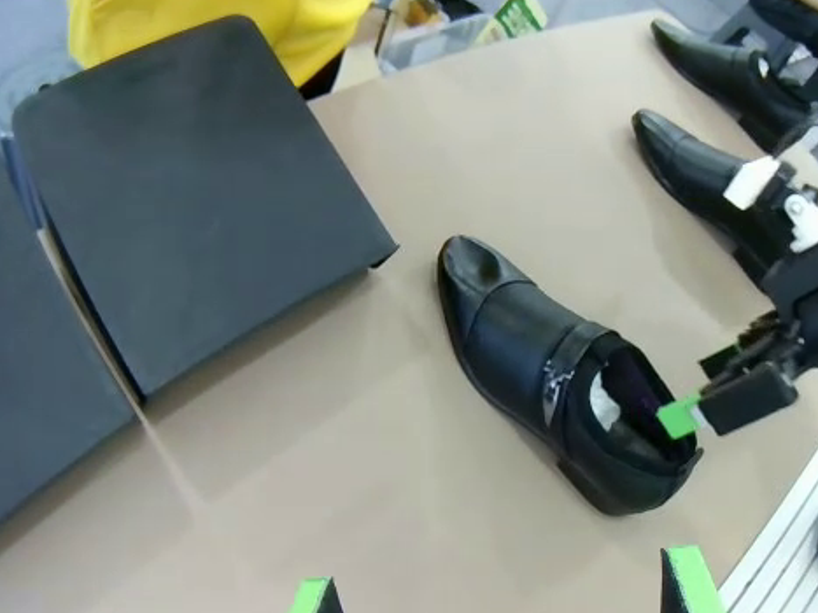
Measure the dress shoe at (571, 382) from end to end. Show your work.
Actual size ≈ 26.5 cm
Edges: (441, 253), (677, 488)
Size in pixels = √((677 - 441)² + (488 - 253)²) = 333 px
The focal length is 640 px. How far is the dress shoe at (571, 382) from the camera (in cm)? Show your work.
Depth = focal length × actual size / size in pixels = 640 × 26.5 / 333 = 50.9 cm
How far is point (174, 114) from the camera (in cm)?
38.9
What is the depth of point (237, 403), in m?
0.441
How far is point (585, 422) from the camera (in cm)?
45.0
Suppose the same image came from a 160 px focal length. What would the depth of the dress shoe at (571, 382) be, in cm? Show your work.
Depth = focal length × actual size / size in pixels = 160 × 26.5 / 333 = 12.7 cm
